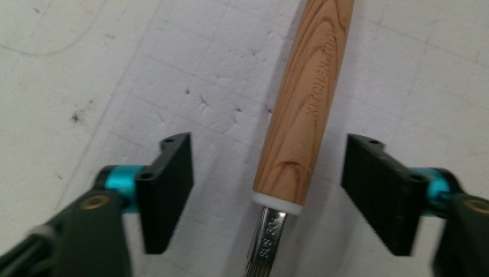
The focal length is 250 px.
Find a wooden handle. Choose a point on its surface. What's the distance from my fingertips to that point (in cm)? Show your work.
Where the fingertips would meet: at (265, 155), depth ≈ 11.4 cm
Wooden handle: at (302, 104), depth ≈ 9.4 cm
Ahead = object depth − fingertip depth = 9.4 − 11.4 = -2.0 cm
Right of the fingertips ≈ 1.2 cm
Down from the fingertips ≈ -2.0 cm
Distance = √(ahead² + right² + down²) = √((-2.0)² + 1.2² + (-2.0)²) = 3.1 cm
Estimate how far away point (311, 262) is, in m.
0.106
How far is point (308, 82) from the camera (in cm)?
9.6
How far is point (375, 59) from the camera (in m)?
0.117
